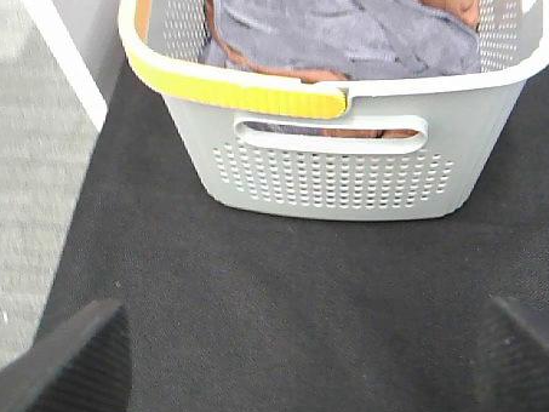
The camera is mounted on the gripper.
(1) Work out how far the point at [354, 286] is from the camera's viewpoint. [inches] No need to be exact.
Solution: 19 in
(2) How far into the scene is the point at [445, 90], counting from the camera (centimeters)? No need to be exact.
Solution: 32 cm
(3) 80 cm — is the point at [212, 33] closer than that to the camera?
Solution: yes
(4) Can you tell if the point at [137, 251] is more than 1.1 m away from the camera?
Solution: no
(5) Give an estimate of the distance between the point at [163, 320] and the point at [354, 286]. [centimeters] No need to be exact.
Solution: 15 cm
